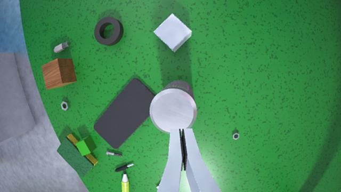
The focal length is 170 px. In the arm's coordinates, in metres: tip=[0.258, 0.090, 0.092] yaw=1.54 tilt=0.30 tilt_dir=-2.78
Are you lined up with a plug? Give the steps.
Plug: pixel (123, 167)
Going straight down, the gripper lands at: (183, 113)
Error right in the picture ≈ -0.130 m
Error up in the picture ≈ -0.162 m
Picture right, in the arm's axes = (cos(yaw), sin(yaw)) = (cos(1.54), sin(1.54)) = (0.031, 1.000)
Picture up, in the arm's axes = (-sin(yaw), cos(yaw)) = (-1.000, 0.031)
Move = error right * picture right + error up * picture up = -0.130 * (0.031, 1.000) + (-0.162) * (-1.000, 0.031) = (0.158, -0.135) m
Goal = tip + move = (0.258, 0.090) + (0.158, -0.135) = (0.416, -0.045) m
Length of the move = sqrt(0.158^2 + (-0.135)^2) = 0.208 m
Lined up (within 0.02 m)? 0.208 >= 0.02, so no
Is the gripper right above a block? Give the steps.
Block: pixel (173, 32)
Going straight down, the gripper lands at: (183, 113)
Error right in the picture ≈ -0.018 m
Error up in the picture ≈ 0.104 m
Picture right, in the arm's axes = (cos(yaw), sin(yaw)) = (cos(1.54), sin(1.54)) = (0.031, 1.000)
Picture up, in the arm's axes = (-sin(yaw), cos(yaw)) = (-1.000, 0.031)
Move = error right * picture right + error up * picture up = -0.018 * (0.031, 1.000) + 0.104 * (-1.000, 0.031) = (-0.105, -0.015) m
Goal = tip + move = (0.258, 0.090) + (-0.105, -0.015) = (0.153, 0.075) m
Length of the move = sqrt((-0.105)^2 + (-0.015)^2) = 0.106 m
Lined up (within 0.02 m)? 0.106 >= 0.02, so no
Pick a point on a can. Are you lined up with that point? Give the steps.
Can: pixel (174, 107)
Going straight down, the gripper lands at: (183, 113)
Error right in the picture ≈ -0.010 m
Error up in the picture ≈ 0.007 m
Picture right, in the arm's axes = (cos(yaw), sin(yaw)) = (cos(1.54), sin(1.54)) = (0.031, 1.000)
Picture up, in the arm's axes = (-sin(yaw), cos(yaw)) = (-1.000, 0.031)
Move = error right * picture right + error up * picture up = -0.010 * (0.031, 1.000) + 0.007 * (-1.000, 0.031) = (-0.007, -0.010) m
Goal = tip + move = (0.258, 0.090) + (-0.007, -0.010) = (0.251, 0.080) m
Length of the move = sqrt((-0.007)^2 + (-0.010)^2) = 0.012 m
Lined up (within 0.02 m)? 0.012 < 0.02, so yes
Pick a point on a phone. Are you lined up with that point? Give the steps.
Phone: pixel (125, 113)
Going straight down, the gripper lands at: (183, 113)
Error right in the picture ≈ -0.114 m
Error up in the picture ≈ -0.039 m
Picture right, in the arm's axes = (cos(yaw), sin(yaw)) = (cos(1.54), sin(1.54)) = (0.031, 1.000)
Picture up, in the arm's axes = (-sin(yaw), cos(yaw)) = (-1.000, 0.031)
Move = error right * picture right + error up * picture up = -0.114 * (0.031, 1.000) + (-0.039) * (-1.000, 0.031) = (0.035, -0.115) m
Goal = tip + move = (0.258, 0.090) + (0.035, -0.115) = (0.293, -0.025) m
Length of the move = sqrt(0.035^2 + (-0.115)^2) = 0.120 m
Lined up (within 0.02 m)? 0.120 >= 0.02, so no
